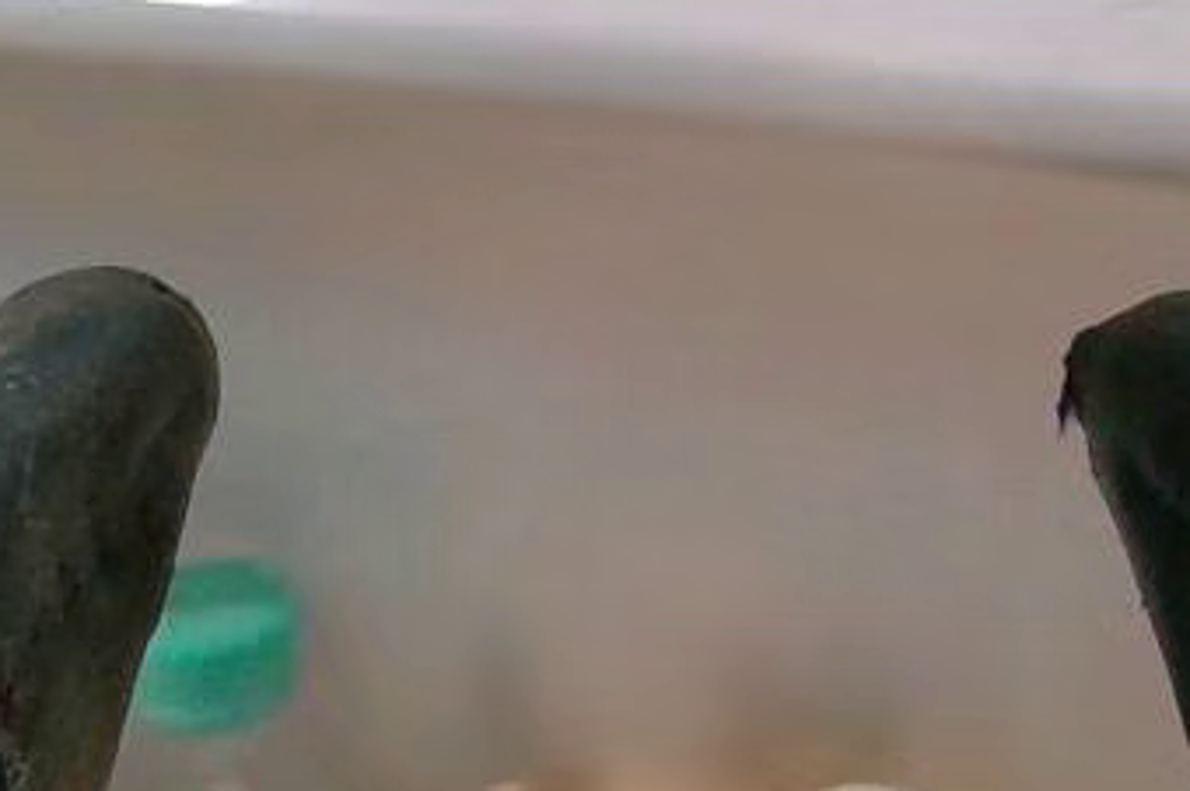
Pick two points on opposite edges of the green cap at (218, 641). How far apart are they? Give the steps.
Actual size ≈ 2.6 cm
Endpoints: (218, 561), (218, 733)
Size in pixels = 733 − 561 = 172 px
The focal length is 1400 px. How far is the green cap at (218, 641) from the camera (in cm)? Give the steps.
Depth = focal length × actual size / size in pixels = 1400 × 2.6 / 172 = 21.2 cm
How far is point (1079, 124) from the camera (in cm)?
10.3
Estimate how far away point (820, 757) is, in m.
0.212
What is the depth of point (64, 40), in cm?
13.7
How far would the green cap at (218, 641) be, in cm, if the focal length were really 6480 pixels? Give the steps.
Depth = focal length × actual size / size in pixels = 6480 × 2.6 / 172 = 98.0 cm
